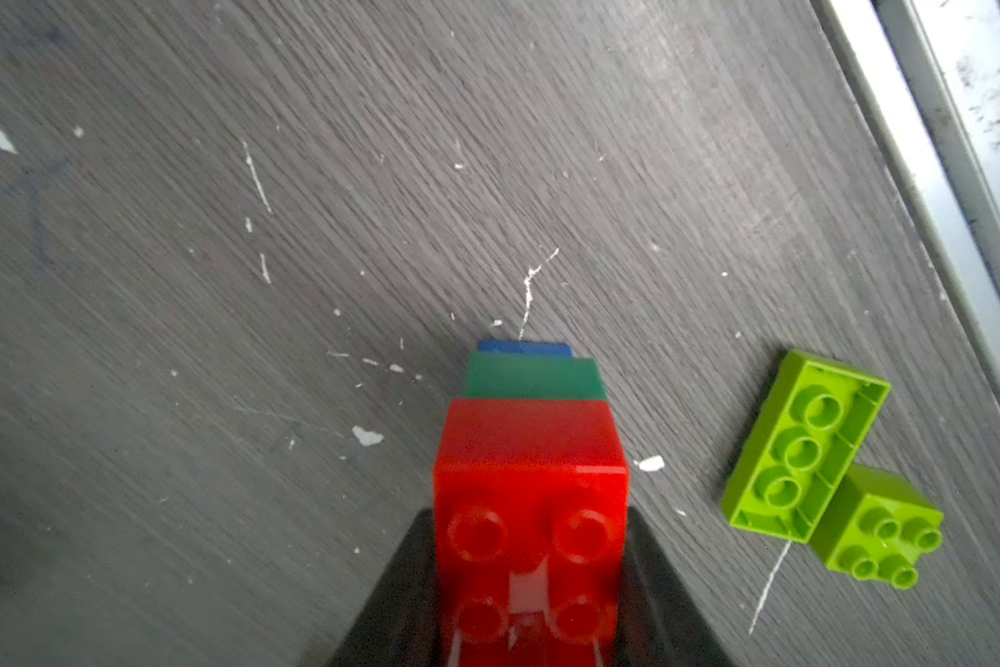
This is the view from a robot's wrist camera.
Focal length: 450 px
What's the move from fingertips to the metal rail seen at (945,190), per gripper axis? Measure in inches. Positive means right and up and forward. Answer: (5.4, 1.9, 3.1)
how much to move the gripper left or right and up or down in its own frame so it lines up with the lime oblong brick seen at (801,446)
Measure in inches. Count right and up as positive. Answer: (4.0, -1.3)
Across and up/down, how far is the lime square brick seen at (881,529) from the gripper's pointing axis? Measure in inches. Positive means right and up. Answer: (5.0, -2.1)
